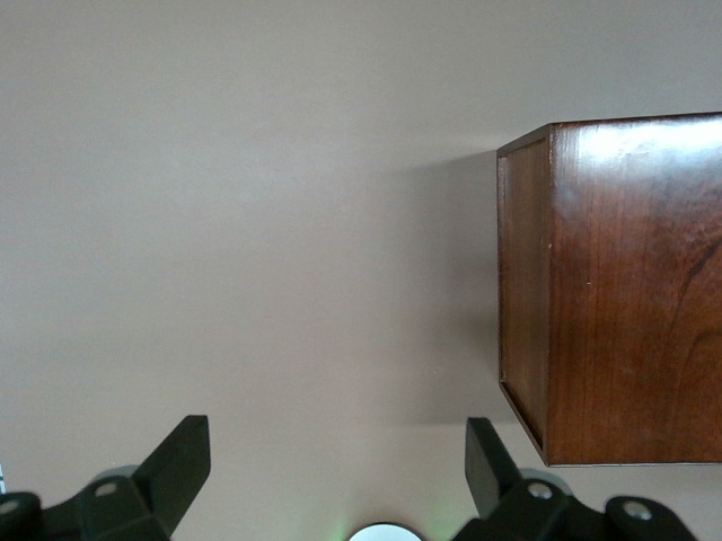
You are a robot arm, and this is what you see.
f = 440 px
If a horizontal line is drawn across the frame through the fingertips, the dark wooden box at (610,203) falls above it.
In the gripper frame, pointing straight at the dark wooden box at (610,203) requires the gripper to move up.
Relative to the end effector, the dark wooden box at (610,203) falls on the right.
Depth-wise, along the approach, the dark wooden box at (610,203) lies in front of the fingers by 25 cm.
